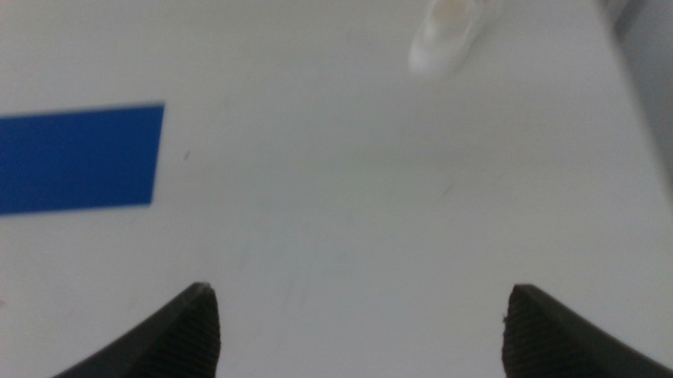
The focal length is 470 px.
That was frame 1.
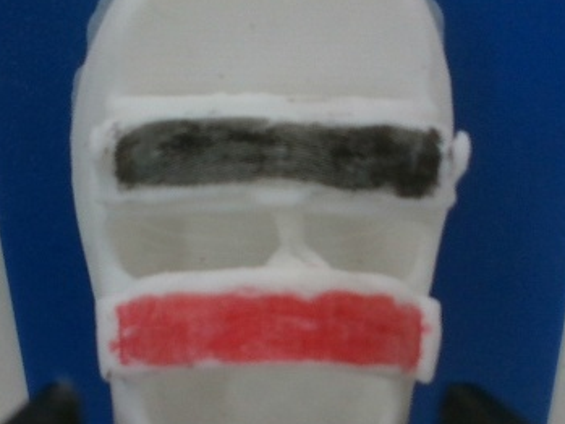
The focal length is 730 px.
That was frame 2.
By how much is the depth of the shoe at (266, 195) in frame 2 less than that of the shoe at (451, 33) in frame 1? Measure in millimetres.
341 mm
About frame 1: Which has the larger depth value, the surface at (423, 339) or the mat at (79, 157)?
the mat at (79, 157)
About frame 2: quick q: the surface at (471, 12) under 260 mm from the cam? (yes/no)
yes
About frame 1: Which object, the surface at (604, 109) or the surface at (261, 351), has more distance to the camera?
the surface at (604, 109)
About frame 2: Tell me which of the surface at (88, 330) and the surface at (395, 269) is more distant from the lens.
the surface at (88, 330)
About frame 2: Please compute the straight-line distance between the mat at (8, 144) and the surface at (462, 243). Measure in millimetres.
about 79 mm
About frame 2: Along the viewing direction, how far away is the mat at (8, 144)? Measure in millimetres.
about 115 mm
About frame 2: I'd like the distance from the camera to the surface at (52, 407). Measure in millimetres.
about 99 mm
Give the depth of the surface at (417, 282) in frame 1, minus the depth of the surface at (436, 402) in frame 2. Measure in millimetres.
190 mm
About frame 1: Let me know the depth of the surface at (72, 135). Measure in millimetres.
about 419 mm
